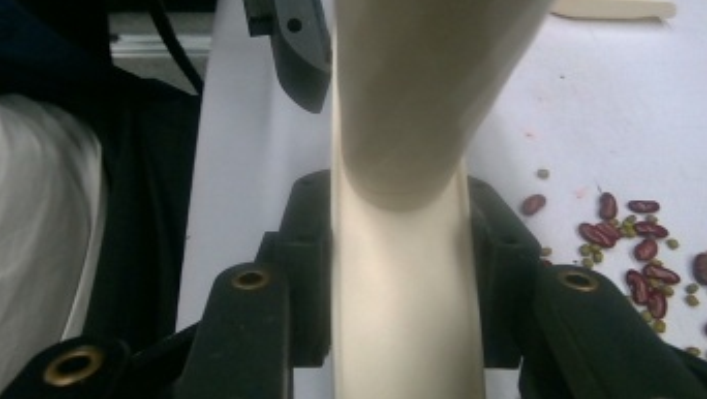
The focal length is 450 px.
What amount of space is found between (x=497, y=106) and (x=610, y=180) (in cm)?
7.4

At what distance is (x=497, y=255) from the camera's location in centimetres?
7.8

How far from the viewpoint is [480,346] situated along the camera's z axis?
79 mm

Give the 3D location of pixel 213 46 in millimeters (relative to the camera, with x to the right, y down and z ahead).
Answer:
(-88, -96, 282)

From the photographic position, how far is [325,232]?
0.083 m

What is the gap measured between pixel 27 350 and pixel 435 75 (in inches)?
8.74

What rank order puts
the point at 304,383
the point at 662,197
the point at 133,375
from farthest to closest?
the point at 662,197
the point at 304,383
the point at 133,375

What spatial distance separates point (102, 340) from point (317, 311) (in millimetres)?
33

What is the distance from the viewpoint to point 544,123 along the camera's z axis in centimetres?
26.0

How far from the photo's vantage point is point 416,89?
6.5 centimetres

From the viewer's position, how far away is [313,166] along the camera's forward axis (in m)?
0.231

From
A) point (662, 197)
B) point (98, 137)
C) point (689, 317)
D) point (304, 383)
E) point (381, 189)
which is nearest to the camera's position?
point (381, 189)

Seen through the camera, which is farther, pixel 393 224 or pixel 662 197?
pixel 662 197

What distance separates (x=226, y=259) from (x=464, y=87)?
15.7 centimetres

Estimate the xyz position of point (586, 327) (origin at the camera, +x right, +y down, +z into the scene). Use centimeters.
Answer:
(3.2, 1.7, 6.1)

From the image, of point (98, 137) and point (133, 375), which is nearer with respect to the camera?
point (133, 375)

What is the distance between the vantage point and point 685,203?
232mm

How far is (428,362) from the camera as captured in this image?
0.077 metres

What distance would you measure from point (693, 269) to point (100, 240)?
0.301 m

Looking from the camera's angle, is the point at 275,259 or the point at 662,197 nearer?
the point at 275,259

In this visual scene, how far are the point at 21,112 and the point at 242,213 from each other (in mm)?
166

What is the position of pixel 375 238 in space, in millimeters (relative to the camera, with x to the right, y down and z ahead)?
(4, 8, 89)

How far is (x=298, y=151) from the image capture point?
235 mm
